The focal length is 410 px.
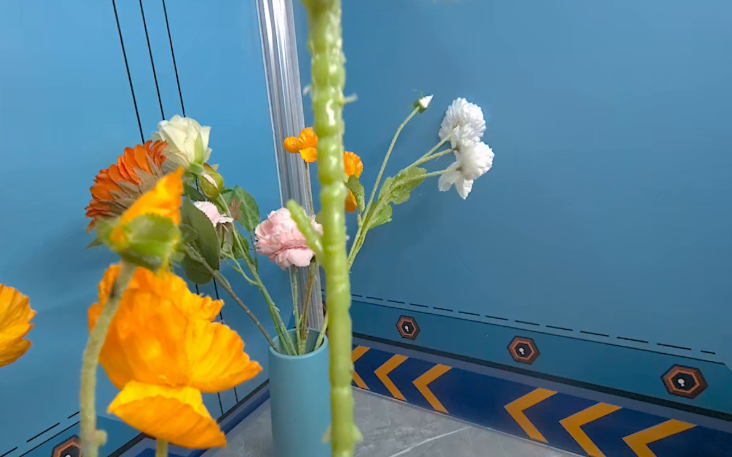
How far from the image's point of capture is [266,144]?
75.0 cm

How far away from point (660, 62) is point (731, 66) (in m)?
0.06

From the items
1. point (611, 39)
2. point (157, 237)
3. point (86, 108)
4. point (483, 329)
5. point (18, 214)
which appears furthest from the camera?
point (483, 329)

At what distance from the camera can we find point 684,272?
53.0 centimetres

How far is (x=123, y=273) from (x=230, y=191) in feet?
1.43

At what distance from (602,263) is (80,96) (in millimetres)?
684

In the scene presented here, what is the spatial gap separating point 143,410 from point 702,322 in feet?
2.10

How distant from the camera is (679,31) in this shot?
49.3 cm

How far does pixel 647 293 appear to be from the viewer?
55.5cm

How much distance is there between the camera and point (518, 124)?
59.1cm

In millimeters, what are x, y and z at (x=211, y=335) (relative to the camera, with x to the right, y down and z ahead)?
(-60, 39, 154)

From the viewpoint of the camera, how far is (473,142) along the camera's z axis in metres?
0.52

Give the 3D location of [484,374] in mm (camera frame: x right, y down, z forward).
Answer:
(198, 234, 692)

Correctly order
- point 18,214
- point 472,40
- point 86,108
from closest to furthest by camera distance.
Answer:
point 18,214, point 86,108, point 472,40

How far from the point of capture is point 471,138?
51.7 centimetres

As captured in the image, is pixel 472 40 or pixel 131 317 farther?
pixel 472 40

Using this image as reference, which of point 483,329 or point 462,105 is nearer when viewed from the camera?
point 462,105

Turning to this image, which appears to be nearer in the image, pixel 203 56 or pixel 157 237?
pixel 157 237

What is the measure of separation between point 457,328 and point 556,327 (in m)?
0.15

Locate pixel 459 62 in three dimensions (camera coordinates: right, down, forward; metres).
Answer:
(0.129, -0.214, 0.614)

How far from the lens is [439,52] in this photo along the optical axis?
2.048 feet

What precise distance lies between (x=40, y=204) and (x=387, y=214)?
1.327 feet

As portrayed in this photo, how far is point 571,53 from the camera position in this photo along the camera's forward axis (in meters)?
0.55
